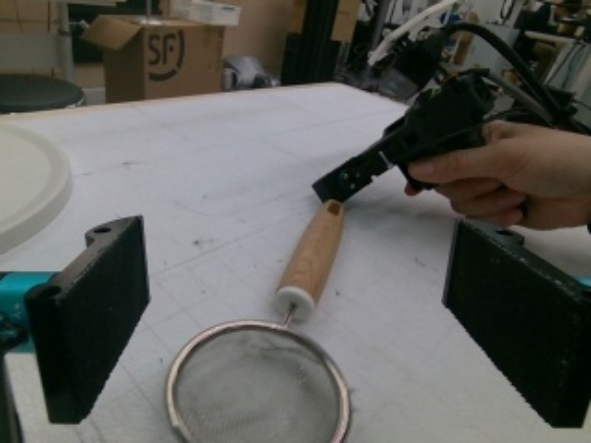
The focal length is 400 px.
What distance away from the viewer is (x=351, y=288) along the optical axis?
0.239 meters

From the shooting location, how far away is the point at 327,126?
49.4 cm

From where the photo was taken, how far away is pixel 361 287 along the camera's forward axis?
0.242 metres

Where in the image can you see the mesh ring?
[259, 388]

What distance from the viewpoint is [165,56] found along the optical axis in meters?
1.697

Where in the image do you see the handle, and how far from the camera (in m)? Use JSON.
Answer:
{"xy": [313, 253], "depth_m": 0.229}

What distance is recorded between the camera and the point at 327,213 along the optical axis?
27.4 cm

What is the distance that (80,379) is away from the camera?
2.61 inches

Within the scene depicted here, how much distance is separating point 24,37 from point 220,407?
1.975m

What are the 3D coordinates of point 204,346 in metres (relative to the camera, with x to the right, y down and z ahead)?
(-0.042, 0.057, 0.181)

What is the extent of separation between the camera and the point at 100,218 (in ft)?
0.810

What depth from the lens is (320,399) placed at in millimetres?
171

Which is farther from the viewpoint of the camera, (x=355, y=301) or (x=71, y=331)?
(x=355, y=301)

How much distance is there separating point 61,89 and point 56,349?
1252 millimetres

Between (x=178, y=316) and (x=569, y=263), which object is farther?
(x=569, y=263)

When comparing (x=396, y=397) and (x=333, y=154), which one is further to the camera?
(x=333, y=154)

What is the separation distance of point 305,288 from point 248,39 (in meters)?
3.144

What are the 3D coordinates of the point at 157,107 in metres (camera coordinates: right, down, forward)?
(-0.157, -0.129, 0.444)

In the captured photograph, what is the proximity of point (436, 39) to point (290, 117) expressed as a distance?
238 mm
